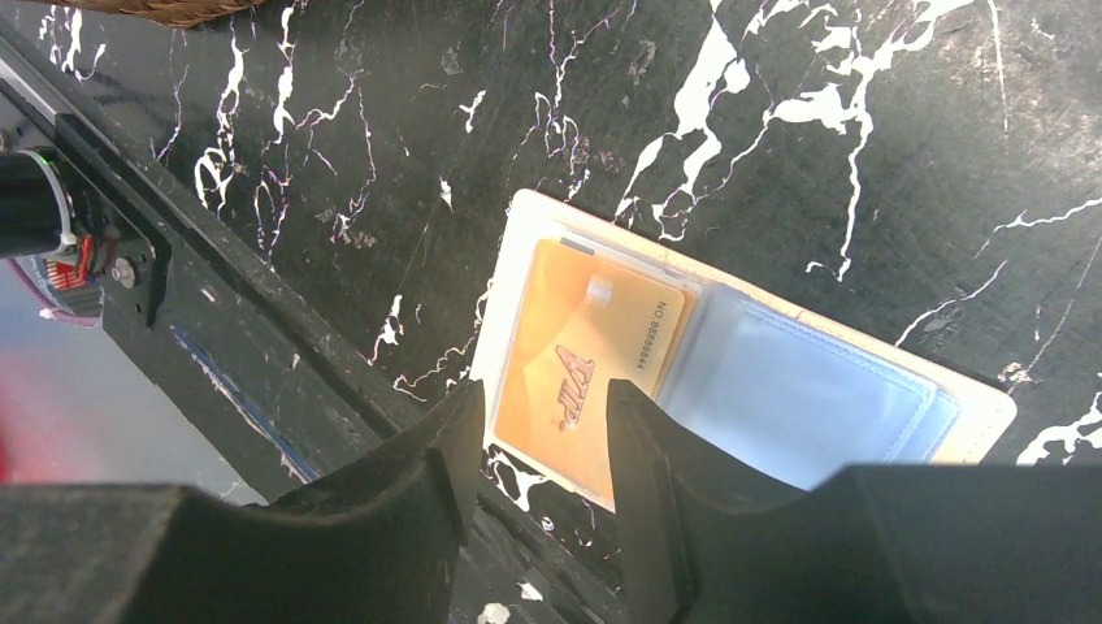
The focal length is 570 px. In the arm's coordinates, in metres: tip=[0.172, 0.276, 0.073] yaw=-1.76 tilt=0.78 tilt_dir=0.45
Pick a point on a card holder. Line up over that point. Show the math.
Card holder: pixel (790, 397)
Where the gripper would land: (602, 334)
Offset right in the image ~ 0.061 m
Offset up in the image ~ -0.012 m
Image right, in the arm's axes = (cos(yaw), sin(yaw)) = (cos(-1.76), sin(-1.76)) = (-0.188, -0.982)
Image up, in the arm's axes = (-sin(yaw), cos(yaw)) = (0.982, -0.188)
Move = offset right * image right + offset up * image up = 0.061 * (-0.188, -0.982) + (-0.012) * (0.982, -0.188) = (-0.023, -0.058) m
New position = tip + move = (0.172, 0.276) + (-0.023, -0.058) = (0.149, 0.218) m
Length of the move = sqrt((-0.023)**2 + (-0.058)**2) = 0.062 m
Lined up before moving (within 0.02 m)? 0.062 >= 0.02, so no
